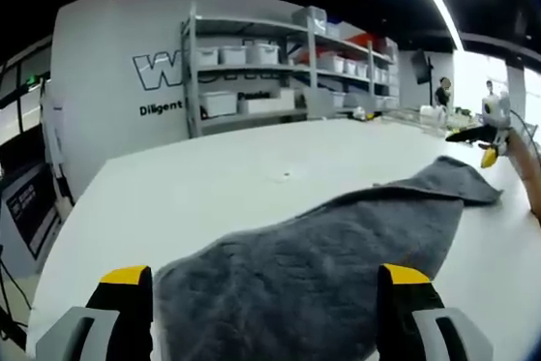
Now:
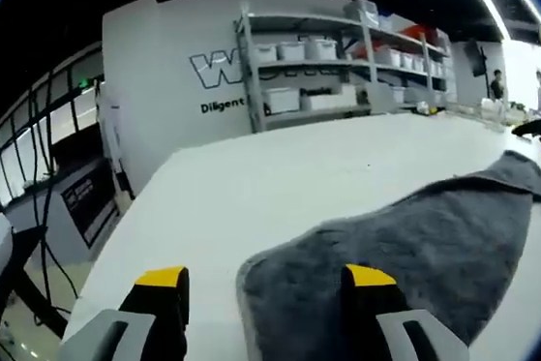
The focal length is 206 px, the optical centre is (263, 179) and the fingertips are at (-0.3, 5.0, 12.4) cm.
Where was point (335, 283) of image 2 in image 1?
[232, 291]
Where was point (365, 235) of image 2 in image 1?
[264, 247]
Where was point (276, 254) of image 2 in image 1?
[183, 264]
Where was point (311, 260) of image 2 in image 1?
[213, 270]
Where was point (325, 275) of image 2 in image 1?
[225, 284]
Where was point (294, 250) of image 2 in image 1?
[199, 260]
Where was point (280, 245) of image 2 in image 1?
[189, 255]
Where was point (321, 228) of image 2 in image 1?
[223, 241]
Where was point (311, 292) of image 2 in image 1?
[212, 299]
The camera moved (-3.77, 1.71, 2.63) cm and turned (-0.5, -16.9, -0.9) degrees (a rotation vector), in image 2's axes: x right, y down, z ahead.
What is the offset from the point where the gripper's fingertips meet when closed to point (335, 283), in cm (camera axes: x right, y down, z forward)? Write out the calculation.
In image 1: (232, 291)
Lens distortion: too large to triangulate
Depth by eye ~ 14.0 cm
Right of the camera ~ 5.6 cm
Down from the camera ~ 8.2 cm
From the fingertips = (right, down, depth) - fingertips = (5.6, 8.2, 14.0) - (-0.3, 5.0, 12.4) = (5.9, 3.2, 1.6) cm
Between the fingers? no
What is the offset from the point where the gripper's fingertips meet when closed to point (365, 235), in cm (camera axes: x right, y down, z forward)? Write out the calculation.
In image 1: (264, 247)
Lens distortion: too large to triangulate
Depth by eye ~ 18.3 cm
Right of the camera ~ 10.2 cm
Down from the camera ~ 5.7 cm
From the fingertips = (right, down, depth) - fingertips = (10.2, 5.7, 18.3) - (-0.3, 5.0, 12.4) = (10.5, 0.7, 5.9) cm
Between the fingers? no
